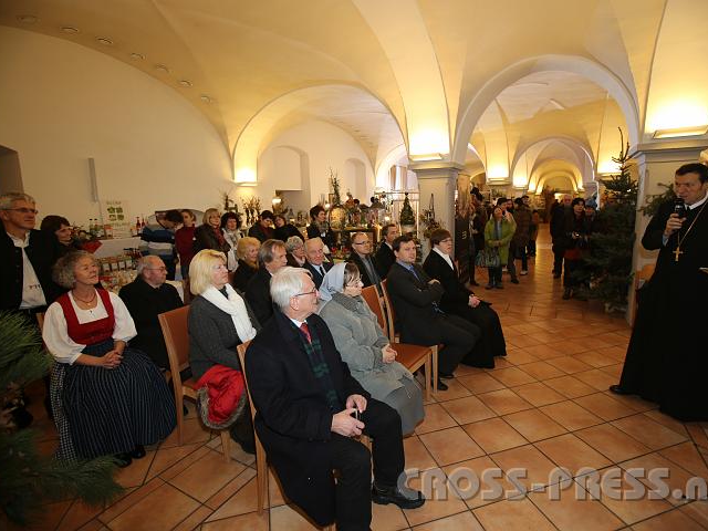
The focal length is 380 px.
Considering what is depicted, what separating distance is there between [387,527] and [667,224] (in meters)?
2.80

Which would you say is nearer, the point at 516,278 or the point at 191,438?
the point at 191,438

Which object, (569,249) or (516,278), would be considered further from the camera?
(516,278)

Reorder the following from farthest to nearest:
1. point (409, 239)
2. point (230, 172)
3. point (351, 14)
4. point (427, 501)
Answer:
1. point (230, 172)
2. point (351, 14)
3. point (409, 239)
4. point (427, 501)

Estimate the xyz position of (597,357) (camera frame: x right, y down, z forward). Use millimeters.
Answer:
(2726, 1029, 4121)

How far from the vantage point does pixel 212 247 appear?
5.12 metres

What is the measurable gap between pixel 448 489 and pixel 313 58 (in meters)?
7.05

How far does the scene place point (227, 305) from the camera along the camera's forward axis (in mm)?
2694

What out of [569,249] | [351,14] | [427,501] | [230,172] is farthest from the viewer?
[230,172]

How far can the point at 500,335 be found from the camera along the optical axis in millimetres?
4179

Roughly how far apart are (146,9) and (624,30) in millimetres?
6673

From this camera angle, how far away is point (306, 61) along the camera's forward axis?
7.15 m

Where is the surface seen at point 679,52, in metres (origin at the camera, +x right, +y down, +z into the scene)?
(3.79, -2.47, 4.25)

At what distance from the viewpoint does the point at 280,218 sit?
666cm

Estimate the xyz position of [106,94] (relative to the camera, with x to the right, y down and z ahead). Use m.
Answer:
(-4.70, -3.26, 7.46)

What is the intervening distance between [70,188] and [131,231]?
4.15 feet

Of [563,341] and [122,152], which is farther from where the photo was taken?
[122,152]

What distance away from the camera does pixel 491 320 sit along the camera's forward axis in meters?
4.05

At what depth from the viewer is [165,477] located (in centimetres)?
262

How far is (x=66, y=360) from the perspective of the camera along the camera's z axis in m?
2.57

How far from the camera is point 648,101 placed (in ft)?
15.2

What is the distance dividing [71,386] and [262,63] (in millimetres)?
6668

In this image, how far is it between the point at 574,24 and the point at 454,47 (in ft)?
5.37
